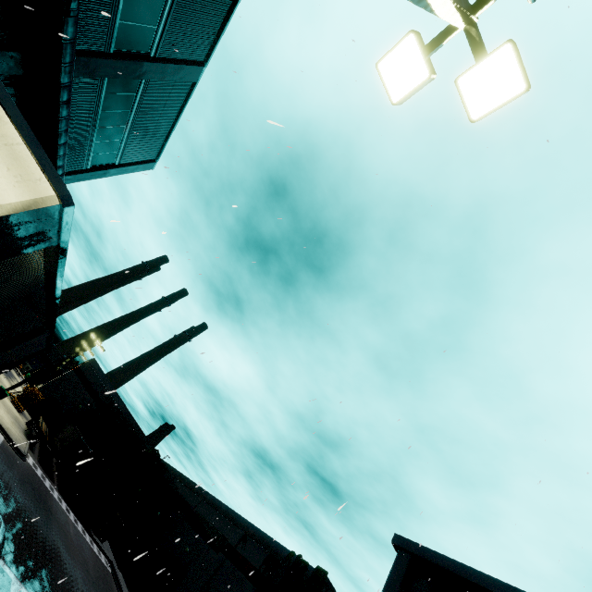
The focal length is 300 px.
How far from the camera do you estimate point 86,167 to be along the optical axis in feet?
54.6

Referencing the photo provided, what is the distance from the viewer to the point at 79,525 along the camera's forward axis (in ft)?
98.2

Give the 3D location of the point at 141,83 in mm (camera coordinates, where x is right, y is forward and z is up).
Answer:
(-6695, 12867, 9228)

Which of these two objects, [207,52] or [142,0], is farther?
[207,52]

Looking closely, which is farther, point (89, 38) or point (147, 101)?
point (147, 101)

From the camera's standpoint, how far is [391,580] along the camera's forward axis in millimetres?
20156

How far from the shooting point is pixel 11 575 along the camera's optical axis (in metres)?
12.3

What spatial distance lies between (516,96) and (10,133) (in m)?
5.34

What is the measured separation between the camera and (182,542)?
32938 millimetres

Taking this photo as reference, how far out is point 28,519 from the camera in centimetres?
1817

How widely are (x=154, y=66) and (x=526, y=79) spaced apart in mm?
13711

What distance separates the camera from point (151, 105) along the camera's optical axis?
570 inches

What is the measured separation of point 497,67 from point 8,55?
43.2 ft

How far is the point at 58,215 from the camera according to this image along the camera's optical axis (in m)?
2.32

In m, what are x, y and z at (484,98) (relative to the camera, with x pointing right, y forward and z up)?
(2.57, 4.04, 2.70)

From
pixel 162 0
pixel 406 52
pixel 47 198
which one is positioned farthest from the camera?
pixel 162 0

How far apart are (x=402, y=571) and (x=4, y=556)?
2267cm

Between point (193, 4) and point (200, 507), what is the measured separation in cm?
4610

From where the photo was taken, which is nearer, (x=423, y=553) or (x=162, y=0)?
(x=162, y=0)

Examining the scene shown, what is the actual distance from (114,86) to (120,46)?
1.99 metres

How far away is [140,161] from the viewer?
1873cm

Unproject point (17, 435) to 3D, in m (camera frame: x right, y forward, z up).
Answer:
(-26.91, 28.56, -13.43)

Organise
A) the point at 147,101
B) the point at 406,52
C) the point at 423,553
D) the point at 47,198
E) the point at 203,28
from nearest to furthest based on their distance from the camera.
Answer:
the point at 47,198, the point at 406,52, the point at 203,28, the point at 147,101, the point at 423,553
